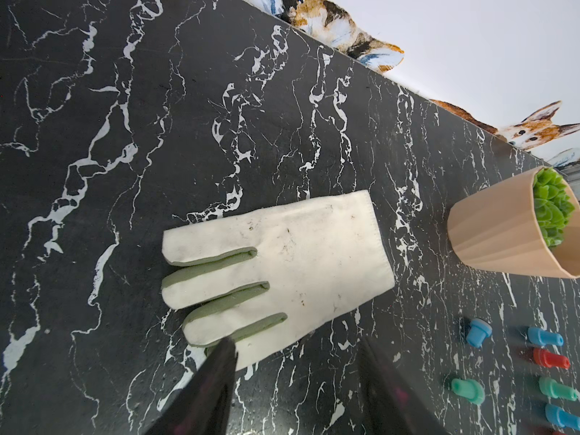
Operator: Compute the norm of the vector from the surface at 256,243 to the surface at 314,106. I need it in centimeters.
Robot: 20.2
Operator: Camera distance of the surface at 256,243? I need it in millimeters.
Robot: 257
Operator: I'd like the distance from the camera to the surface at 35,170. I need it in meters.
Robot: 0.209
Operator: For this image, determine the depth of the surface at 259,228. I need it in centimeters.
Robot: 26.3
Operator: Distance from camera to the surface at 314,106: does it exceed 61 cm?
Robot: No.
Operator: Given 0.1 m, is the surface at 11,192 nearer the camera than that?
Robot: No.
